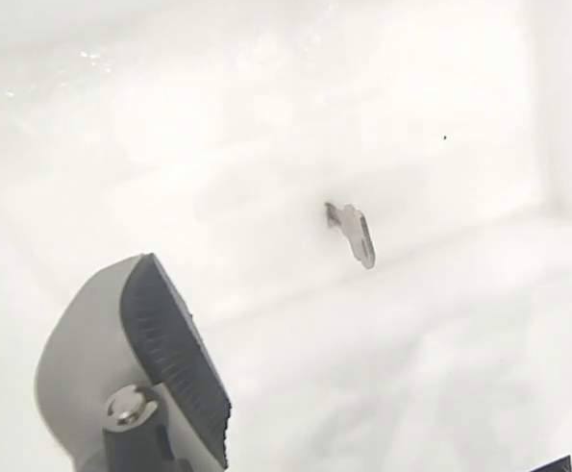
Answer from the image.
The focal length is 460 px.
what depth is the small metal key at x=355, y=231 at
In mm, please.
Around 193 mm
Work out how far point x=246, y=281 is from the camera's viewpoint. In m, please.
Around 0.206 m
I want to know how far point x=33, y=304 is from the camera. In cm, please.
Around 20.7 cm
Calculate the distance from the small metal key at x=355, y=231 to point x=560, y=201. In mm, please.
Around 95 mm
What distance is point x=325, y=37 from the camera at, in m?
Around 0.175 m
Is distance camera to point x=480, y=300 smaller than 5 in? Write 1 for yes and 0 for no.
0
